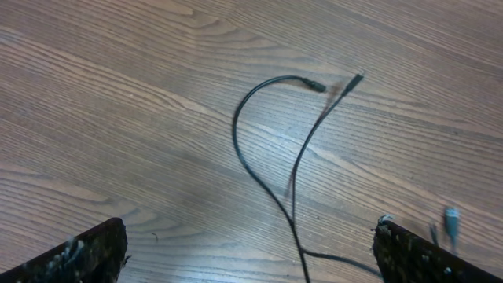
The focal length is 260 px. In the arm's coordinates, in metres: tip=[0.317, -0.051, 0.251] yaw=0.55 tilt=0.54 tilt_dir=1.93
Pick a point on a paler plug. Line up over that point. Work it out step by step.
Paler plug: at (355, 77)
Where the gripper would land: (230, 179)
Error right in the image: about 0.181 m
Error up in the image: about 0.150 m
Image right, in the arm's axes = (cos(yaw), sin(yaw)) = (cos(0.55), sin(0.55)) = (0.853, 0.523)
Image up, in the arm's axes = (-sin(yaw), cos(yaw)) = (-0.523, 0.853)
Move = error right * image right + error up * image up = 0.181 * (0.853, 0.523) + 0.150 * (-0.523, 0.853) = (0.076, 0.223) m
New position = tip + move = (0.317, -0.051) + (0.076, 0.223) = (0.393, 0.172) m
Length of the move = sqrt(0.076^2 + 0.223^2) = 0.236 m
Already lined up (within 0.02 m)? 0.236 >= 0.02, so no
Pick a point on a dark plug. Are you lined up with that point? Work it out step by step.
Dark plug: at (315, 85)
Where the gripper would land: (230, 179)
Error right in the image: about 0.120 m
Error up in the image: about 0.135 m
Image right, in the arm's axes = (cos(yaw), sin(yaw)) = (cos(0.55), sin(0.55)) = (0.853, 0.523)
Image up, in the arm's axes = (-sin(yaw), cos(yaw)) = (-0.523, 0.853)
Move = error right * image right + error up * image up = 0.120 * (0.853, 0.523) + 0.135 * (-0.523, 0.853) = (0.032, 0.178) m
New position = tip + move = (0.317, -0.051) + (0.032, 0.178) = (0.349, 0.127) m
Length of the move = sqrt(0.032^2 + 0.178^2) = 0.181 m
Lined up (within 0.02 m)? 0.181 >= 0.02, so no
